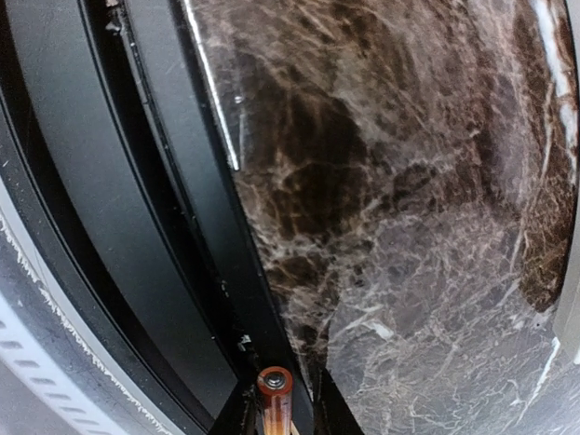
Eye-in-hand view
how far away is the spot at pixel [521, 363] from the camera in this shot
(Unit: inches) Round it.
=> 4 inches
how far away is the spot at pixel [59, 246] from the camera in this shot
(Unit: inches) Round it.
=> 3 inches
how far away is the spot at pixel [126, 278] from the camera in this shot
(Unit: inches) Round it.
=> 3 inches
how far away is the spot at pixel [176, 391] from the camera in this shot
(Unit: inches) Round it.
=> 4 inches
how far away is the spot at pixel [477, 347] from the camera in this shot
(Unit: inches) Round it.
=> 4 inches
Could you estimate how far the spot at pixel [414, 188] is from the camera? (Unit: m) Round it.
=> 0.06 meters
